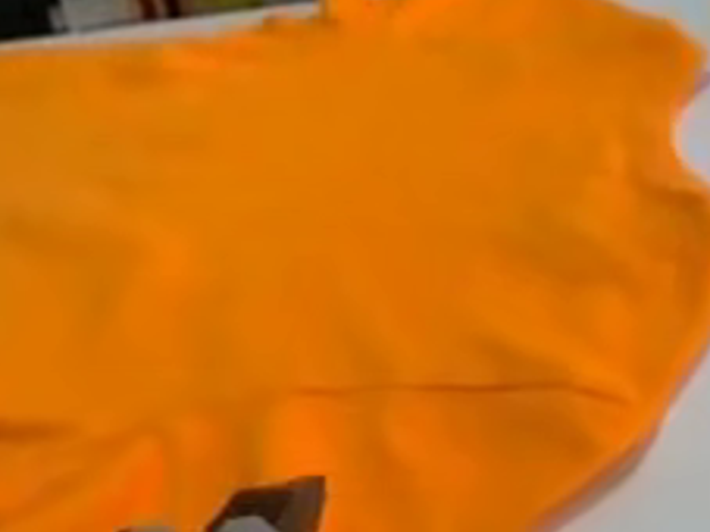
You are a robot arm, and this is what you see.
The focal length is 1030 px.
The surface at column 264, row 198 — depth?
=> About 17.1 in.
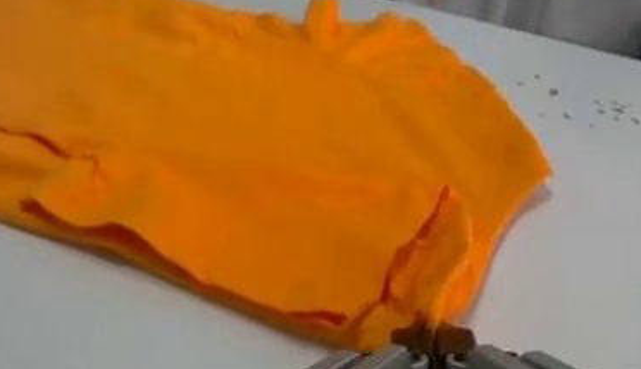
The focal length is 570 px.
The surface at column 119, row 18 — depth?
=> About 18.0 in.
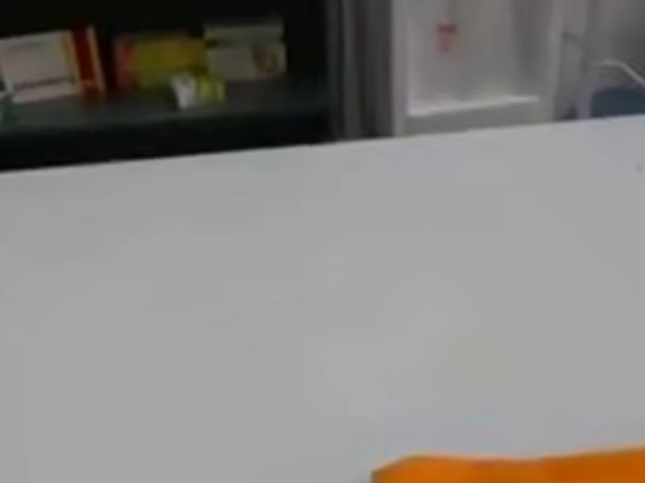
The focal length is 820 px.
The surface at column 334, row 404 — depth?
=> About 10.5 in.
